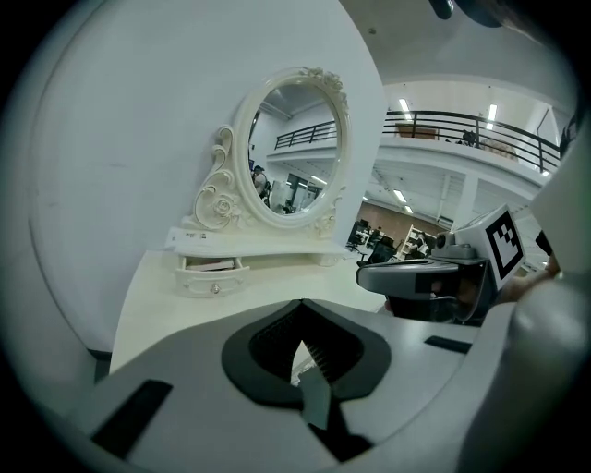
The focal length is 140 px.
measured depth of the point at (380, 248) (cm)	278.6
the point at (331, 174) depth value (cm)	67.5
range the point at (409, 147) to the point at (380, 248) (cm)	212.5
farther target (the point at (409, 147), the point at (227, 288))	point at (409, 147)
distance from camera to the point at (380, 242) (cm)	282.4
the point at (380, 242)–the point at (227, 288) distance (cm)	323.9
